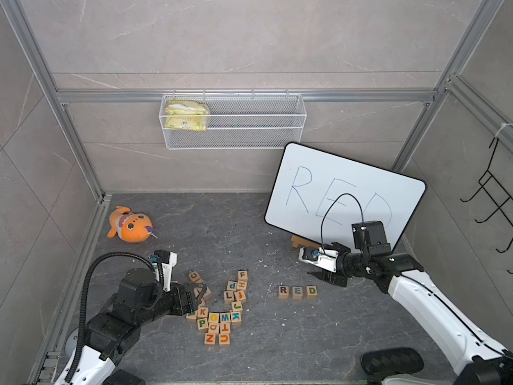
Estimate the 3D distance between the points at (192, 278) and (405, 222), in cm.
66.9
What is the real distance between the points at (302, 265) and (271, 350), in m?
0.30
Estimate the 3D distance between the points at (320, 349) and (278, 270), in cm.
26.8
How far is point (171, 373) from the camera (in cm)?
80.4
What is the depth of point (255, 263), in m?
1.03
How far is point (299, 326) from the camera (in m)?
0.89
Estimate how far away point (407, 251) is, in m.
1.11
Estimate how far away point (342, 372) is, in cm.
80.8
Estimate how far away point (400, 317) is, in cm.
90.0
